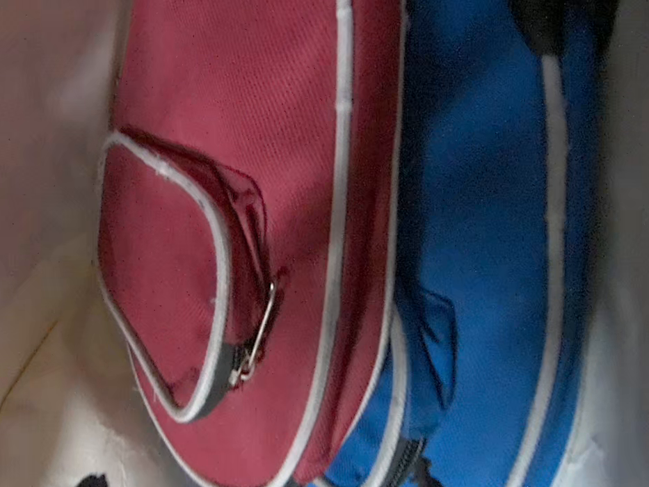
Depth to the spot at pixel (185, 114), please.
Looks like 16.2 cm.
For this image, is the spot at pixel (359, 349) less than 7 cm away from the camera?
no
Say how far the spot at pixel (225, 60) is from the spot at pixel (355, 259).
Around 7.4 cm, point to point.
